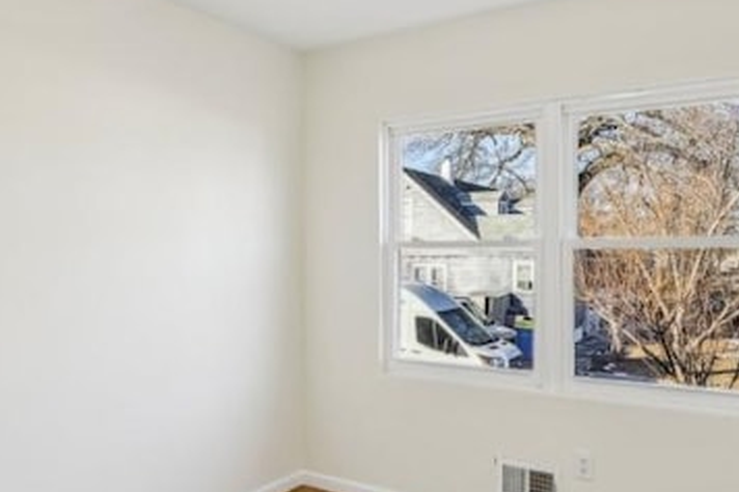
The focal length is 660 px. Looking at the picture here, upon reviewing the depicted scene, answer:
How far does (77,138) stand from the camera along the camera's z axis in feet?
8.90

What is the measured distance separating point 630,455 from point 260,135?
7.92 ft

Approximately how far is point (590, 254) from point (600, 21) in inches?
40.8

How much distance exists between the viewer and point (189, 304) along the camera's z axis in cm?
319

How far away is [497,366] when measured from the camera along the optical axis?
331cm

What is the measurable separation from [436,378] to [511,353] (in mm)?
424

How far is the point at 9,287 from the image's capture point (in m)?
2.47

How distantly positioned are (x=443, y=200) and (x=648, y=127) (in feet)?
3.58

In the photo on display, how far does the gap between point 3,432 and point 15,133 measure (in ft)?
3.61

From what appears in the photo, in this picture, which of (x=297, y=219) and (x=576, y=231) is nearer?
(x=576, y=231)

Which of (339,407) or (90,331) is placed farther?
(339,407)

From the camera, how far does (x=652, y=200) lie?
9.41ft

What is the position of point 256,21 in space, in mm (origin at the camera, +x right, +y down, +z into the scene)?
(-568, -1132, 3367)

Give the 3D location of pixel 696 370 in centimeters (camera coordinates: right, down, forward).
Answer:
(139, 53, 276)

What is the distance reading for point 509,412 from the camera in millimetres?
3166

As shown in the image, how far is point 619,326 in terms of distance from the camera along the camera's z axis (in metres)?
2.94

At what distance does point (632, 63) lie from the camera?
2.83 metres

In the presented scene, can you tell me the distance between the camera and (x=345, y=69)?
371 centimetres

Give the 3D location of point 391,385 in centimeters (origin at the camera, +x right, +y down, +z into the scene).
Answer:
(12, 75, 354)

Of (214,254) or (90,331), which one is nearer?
(90,331)

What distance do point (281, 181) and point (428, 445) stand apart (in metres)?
1.64
